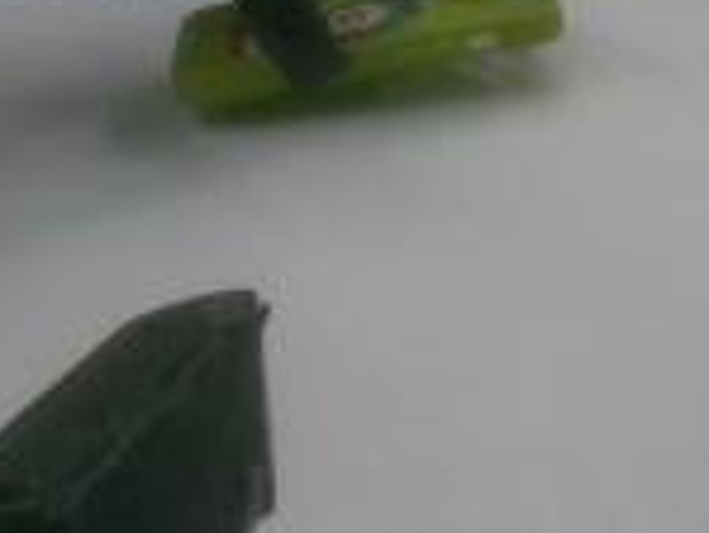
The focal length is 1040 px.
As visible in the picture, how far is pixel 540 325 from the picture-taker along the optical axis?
0.29 metres

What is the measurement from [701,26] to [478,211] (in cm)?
19.1

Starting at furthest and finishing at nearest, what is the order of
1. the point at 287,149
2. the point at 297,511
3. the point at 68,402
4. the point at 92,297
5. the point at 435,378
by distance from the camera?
the point at 287,149 > the point at 92,297 > the point at 435,378 > the point at 297,511 > the point at 68,402

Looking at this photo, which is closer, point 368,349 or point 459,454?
point 459,454

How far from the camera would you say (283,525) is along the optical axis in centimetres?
24.3

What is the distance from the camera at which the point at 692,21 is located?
0.47 metres

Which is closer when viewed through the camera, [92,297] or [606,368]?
[606,368]

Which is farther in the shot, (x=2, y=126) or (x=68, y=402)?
(x=2, y=126)

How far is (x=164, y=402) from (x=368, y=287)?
0.785 feet

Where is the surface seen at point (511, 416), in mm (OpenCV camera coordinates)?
(41, 38, 262)

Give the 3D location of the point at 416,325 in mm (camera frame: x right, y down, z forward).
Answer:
(19, 17, 299)

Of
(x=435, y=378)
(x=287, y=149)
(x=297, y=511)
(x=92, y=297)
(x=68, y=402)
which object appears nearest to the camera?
(x=68, y=402)

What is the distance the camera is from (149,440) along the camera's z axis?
0.08 m

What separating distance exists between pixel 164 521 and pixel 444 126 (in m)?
0.33

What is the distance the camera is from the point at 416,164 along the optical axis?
1.248ft

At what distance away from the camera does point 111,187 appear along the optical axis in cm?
38.6

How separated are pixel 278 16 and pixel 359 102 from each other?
0.06m

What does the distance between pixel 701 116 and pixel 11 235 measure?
24.9cm

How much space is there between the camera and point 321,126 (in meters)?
0.41

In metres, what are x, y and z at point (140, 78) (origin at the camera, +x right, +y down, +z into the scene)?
(-0.086, -0.079, 0.465)

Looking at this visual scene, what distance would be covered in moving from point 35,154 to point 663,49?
0.847ft

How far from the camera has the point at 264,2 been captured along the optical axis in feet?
1.22

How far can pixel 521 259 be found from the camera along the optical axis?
320 mm
